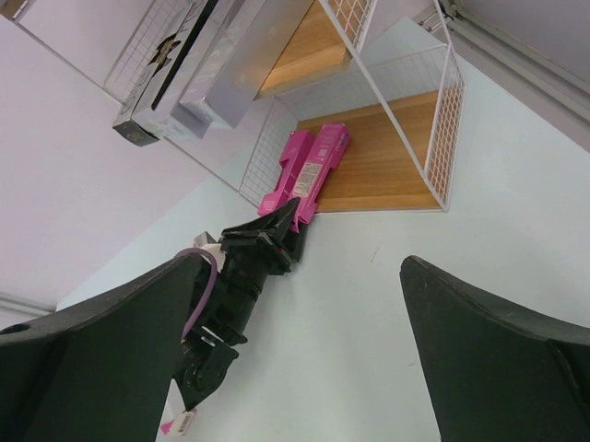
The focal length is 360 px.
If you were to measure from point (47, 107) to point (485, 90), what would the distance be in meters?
0.688

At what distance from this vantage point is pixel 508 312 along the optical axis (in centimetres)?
8.7

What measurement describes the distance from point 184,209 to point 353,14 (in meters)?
0.617

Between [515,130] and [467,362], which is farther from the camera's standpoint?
[515,130]

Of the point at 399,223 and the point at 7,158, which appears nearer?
the point at 399,223

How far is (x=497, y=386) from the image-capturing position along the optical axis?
0.078 metres

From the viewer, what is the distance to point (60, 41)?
543 millimetres

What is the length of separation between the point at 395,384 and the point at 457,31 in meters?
0.525

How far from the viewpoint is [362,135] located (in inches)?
21.66

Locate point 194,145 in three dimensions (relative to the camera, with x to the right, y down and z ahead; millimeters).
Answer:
(-214, -159, 738)

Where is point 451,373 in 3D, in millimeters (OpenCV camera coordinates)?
(43, 43, 102)

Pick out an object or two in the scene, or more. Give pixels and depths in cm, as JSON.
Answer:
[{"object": "bottom board", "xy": [387, 157], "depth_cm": 50.2}]

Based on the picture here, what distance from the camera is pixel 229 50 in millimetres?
297

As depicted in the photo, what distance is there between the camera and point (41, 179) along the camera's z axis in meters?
0.699

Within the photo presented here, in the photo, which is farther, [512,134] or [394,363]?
[512,134]

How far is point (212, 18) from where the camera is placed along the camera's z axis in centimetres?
36.8

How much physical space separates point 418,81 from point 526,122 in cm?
17.8

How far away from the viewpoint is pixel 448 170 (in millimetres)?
438
